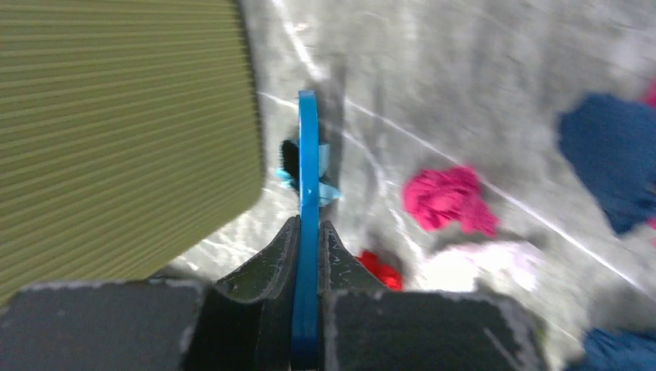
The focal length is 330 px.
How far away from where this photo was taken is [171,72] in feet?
0.592

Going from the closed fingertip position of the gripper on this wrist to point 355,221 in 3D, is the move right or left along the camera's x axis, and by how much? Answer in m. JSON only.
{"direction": "right", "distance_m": 0.025}

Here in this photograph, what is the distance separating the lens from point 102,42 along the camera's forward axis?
0.502 ft

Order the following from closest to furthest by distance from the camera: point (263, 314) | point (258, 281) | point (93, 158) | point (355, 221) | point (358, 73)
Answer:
1. point (263, 314)
2. point (258, 281)
3. point (93, 158)
4. point (358, 73)
5. point (355, 221)

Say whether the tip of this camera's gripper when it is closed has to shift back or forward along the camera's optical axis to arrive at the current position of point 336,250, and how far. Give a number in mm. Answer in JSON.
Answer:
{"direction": "back", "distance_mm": 45}

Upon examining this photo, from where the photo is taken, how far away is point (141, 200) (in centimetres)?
18.1

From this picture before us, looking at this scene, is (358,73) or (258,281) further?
(358,73)

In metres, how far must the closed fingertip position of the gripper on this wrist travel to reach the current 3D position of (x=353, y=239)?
0.083

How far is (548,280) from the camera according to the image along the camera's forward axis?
0.160m

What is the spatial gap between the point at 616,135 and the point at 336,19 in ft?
0.462

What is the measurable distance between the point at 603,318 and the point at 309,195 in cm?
14.6

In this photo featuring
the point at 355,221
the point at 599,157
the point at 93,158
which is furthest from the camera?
the point at 355,221

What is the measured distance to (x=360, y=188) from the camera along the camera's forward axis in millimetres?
210

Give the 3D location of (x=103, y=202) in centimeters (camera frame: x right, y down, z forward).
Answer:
(-11.1, 0.8, 16.5)

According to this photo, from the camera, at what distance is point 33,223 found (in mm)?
143

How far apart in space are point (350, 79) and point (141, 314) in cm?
17.6

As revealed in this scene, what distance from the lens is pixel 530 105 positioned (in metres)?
0.142

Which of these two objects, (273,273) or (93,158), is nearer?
(273,273)

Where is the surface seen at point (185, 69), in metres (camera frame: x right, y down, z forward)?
(-0.080, -0.067, 0.187)

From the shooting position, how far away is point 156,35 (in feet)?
0.566

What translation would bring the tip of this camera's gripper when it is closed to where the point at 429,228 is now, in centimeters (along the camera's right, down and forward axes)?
(6.0, 0.4, 2.7)

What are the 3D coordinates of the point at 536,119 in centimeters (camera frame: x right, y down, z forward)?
(9.0, -2.9, 14.2)

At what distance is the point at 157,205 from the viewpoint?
0.625 ft

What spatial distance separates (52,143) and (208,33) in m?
0.102

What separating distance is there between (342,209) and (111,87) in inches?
5.74

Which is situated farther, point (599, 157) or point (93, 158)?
point (93, 158)

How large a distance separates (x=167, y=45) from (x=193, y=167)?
69 mm
